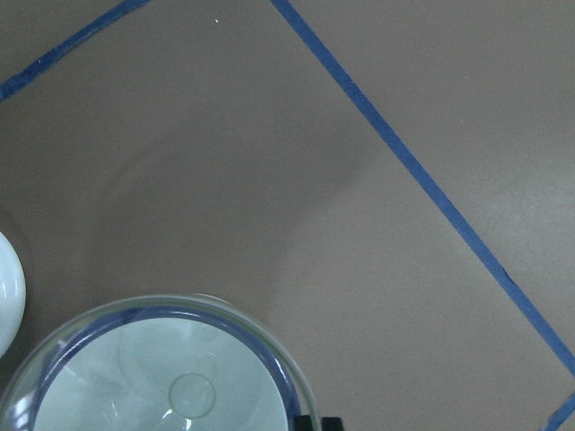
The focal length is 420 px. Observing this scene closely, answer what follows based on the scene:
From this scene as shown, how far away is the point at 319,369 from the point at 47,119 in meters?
0.235

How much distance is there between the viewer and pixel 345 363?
272 millimetres

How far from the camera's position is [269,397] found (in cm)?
21.2

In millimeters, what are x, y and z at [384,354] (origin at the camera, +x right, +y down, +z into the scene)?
(64, 91, 276)

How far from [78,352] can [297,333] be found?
128 mm

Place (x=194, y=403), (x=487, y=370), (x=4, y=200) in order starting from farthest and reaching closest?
(x=487, y=370) > (x=4, y=200) > (x=194, y=403)

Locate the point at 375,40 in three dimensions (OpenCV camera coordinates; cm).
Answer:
(6.1, -12.4, 29.2)

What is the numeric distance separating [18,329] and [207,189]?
14.2cm

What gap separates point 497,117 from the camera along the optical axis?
0.298m

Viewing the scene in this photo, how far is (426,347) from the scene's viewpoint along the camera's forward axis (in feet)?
0.917

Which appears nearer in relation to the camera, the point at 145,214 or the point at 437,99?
the point at 145,214

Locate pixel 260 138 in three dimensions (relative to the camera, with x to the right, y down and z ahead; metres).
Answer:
(-0.018, -0.052, 0.277)

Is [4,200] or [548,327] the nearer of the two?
[4,200]

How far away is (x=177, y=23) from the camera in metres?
0.276

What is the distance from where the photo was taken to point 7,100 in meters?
0.260

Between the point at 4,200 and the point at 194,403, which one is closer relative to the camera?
the point at 194,403

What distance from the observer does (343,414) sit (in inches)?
10.63

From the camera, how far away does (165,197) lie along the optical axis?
0.874ft

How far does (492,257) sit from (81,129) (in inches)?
11.31

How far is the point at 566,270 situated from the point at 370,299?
14.6cm

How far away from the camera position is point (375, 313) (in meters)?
0.277

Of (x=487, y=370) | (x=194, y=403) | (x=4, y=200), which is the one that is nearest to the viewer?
(x=194, y=403)

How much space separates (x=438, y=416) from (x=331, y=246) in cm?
13.4
